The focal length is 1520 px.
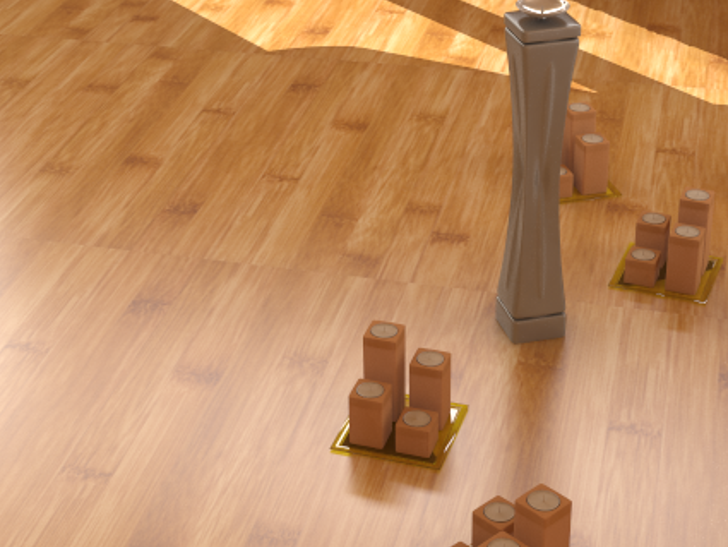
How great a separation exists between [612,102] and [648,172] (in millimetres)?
298

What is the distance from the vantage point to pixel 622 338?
6.98ft

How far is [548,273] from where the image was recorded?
2.08m

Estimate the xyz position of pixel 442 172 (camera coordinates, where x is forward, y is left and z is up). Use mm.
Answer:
(2585, -134, 172)

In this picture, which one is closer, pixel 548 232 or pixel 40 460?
pixel 40 460

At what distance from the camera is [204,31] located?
3.19 metres

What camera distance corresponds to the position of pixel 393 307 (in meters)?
2.20

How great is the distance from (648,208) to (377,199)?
44cm

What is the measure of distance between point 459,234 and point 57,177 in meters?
0.71

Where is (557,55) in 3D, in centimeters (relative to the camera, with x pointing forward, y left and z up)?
(192, -24, 27)

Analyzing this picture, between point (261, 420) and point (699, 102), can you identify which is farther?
point (699, 102)

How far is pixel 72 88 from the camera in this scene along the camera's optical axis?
2.93 metres

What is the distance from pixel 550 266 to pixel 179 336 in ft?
1.73

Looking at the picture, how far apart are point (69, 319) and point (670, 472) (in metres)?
0.87

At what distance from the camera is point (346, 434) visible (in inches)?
76.1

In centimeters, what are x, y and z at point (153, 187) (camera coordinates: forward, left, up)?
(255, 36, 14)

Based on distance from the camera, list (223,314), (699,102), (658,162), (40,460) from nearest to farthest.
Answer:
(40,460) < (223,314) < (658,162) < (699,102)

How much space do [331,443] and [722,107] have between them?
124cm

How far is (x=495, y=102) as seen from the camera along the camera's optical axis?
2.84 meters

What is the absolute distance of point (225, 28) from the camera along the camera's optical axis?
3200 mm

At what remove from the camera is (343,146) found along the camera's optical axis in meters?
2.68

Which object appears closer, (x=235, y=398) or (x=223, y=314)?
(x=235, y=398)

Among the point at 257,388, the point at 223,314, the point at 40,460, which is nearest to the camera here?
the point at 40,460
